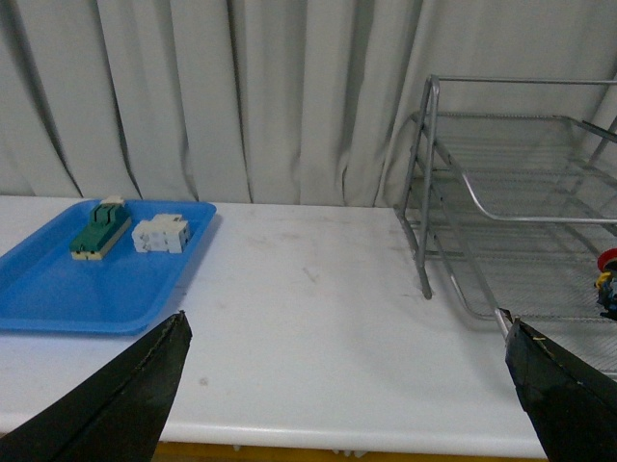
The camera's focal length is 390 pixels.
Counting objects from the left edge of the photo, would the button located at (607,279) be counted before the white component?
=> no
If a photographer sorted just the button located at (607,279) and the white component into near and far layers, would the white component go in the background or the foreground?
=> the background
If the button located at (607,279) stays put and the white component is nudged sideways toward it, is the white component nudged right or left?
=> right
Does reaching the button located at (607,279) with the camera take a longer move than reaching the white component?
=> no
